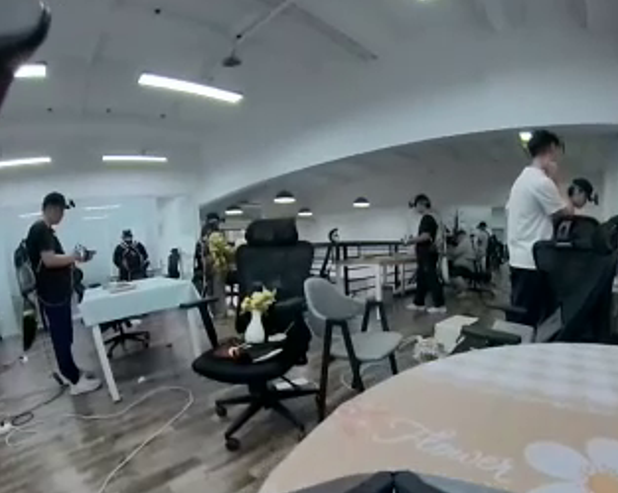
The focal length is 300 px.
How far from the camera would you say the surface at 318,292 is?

roughly 170.0 cm

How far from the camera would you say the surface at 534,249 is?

roughly 141.6 cm

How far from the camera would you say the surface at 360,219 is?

roughly 616.4 cm

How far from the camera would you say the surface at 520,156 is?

roughly 468.7 cm

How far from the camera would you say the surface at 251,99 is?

roughly 550.9 cm

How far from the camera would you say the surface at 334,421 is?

roughly 35.0 cm

